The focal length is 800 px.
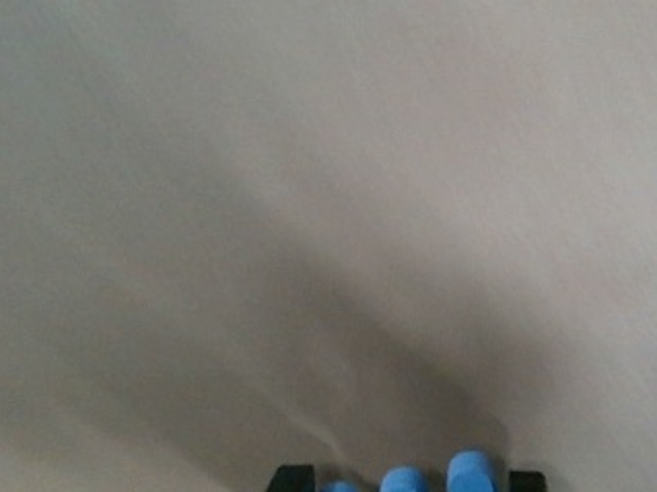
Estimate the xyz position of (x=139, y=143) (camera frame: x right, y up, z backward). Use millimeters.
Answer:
(-36, 20, -163)

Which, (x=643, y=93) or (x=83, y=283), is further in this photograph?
(x=83, y=283)

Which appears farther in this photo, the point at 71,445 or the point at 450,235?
the point at 71,445

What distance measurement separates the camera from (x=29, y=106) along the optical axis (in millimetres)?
166

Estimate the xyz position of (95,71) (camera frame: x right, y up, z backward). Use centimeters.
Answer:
(-4.4, 3.4, -16.2)

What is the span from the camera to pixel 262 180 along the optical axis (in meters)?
0.16

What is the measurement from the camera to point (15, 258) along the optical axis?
173mm

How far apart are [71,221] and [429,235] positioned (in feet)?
0.23

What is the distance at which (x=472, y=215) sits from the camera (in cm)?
15.3

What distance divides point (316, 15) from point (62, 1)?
0.159 feet

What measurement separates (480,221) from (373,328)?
3.1 centimetres

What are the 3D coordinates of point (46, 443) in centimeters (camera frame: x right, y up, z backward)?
(-5.9, -4.2, -18.0)

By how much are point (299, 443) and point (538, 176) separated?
74 millimetres

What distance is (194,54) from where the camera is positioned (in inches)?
6.21

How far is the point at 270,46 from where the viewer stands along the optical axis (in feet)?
0.51

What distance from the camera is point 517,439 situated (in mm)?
161

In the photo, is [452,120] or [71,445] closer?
[452,120]

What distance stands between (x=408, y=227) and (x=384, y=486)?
0.164ft

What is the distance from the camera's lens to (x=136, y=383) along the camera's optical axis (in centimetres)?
17.4

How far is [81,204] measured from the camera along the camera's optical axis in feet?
0.55

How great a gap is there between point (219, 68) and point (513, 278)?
0.07m
